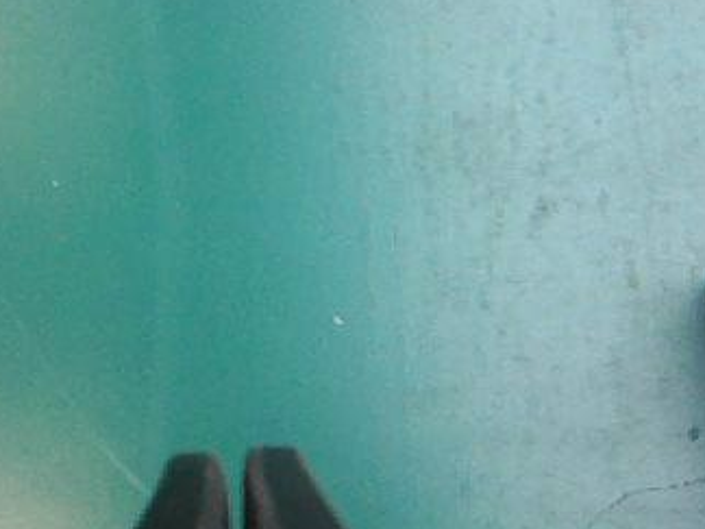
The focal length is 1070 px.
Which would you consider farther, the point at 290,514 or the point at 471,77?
the point at 471,77

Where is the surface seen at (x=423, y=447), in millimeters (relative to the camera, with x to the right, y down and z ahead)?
(21, 55, 331)

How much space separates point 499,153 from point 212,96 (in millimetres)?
95

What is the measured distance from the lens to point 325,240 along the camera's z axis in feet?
1.124

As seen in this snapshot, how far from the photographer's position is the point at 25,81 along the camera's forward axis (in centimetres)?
35.8

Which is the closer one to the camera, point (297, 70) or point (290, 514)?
point (290, 514)

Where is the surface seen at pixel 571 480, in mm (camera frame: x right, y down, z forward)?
(63, 63, 328)

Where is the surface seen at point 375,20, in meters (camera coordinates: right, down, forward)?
(0.007, -0.080, 0.354)

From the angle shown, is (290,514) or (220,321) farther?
(220,321)

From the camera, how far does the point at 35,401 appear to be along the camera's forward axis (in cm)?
33.8

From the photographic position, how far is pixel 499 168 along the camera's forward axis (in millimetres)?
344

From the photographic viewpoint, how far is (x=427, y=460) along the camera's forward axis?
330 mm

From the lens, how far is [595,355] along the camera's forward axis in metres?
0.333

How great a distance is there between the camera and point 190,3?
360 mm

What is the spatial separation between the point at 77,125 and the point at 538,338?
16.5cm

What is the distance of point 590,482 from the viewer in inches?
12.89

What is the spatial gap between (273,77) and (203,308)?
0.262 ft

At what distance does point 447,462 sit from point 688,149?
0.120 metres

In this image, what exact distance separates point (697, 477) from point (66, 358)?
193 millimetres

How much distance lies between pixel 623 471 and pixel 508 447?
0.033 meters

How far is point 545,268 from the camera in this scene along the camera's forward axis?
1.110ft
